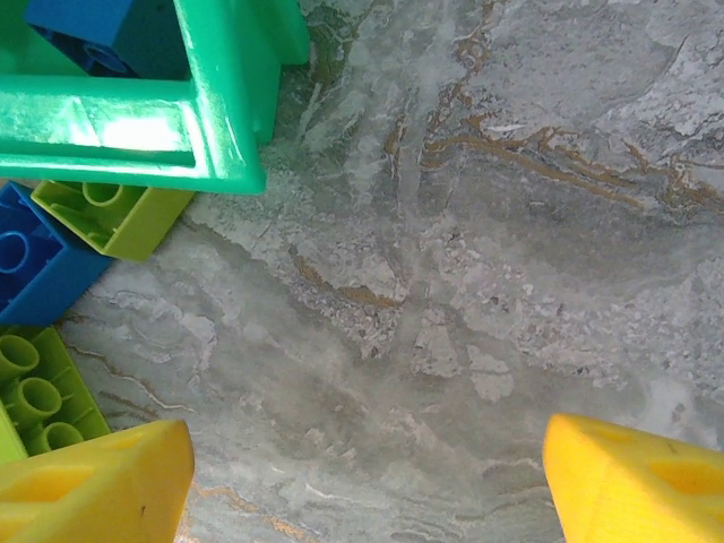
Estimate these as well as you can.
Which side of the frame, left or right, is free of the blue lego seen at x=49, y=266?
Right.

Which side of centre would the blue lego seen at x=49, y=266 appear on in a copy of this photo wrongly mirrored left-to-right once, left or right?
Right.

